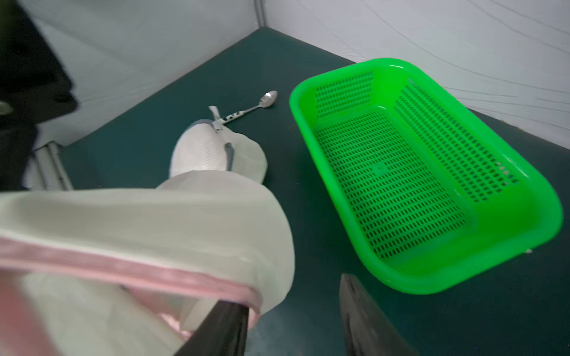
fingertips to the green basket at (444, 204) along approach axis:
0.241 m
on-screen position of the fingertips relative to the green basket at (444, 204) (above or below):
below
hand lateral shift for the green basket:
0.273 m right
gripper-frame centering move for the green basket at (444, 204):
0.273 m right and 0.122 m down
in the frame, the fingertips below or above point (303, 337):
above
